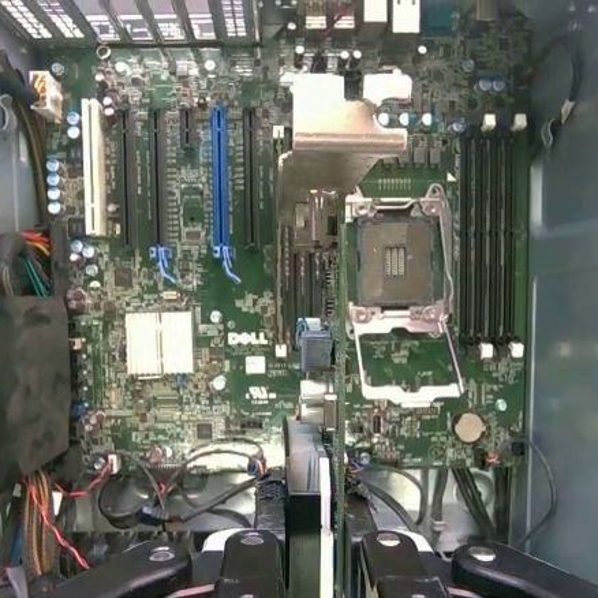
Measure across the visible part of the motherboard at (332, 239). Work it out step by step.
Real size ≈ 30.7 cm
Opposite edges: (67, 239), (526, 239)
Size in the image = 526 − 67 = 459 px
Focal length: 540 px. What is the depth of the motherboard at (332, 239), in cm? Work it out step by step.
Depth = focal length × real size / size in the image = 540 × 30.7 / 459 = 36.1 cm
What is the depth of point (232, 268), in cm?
36.0
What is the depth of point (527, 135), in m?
0.35
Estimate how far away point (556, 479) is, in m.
0.33
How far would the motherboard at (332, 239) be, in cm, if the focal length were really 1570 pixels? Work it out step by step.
Depth = focal length × real size / size in the image = 1570 × 30.7 / 459 = 105.0 cm
